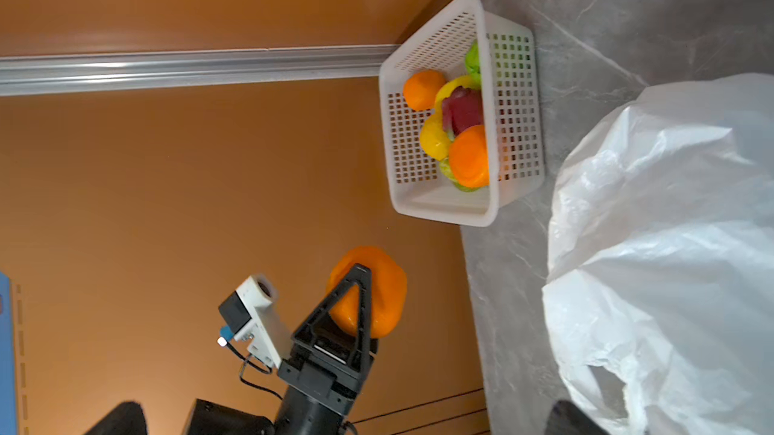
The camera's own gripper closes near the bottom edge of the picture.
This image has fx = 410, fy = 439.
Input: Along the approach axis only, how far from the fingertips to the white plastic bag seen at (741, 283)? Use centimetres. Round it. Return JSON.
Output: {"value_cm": 10}
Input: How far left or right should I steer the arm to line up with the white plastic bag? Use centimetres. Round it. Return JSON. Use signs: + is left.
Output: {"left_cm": -20}
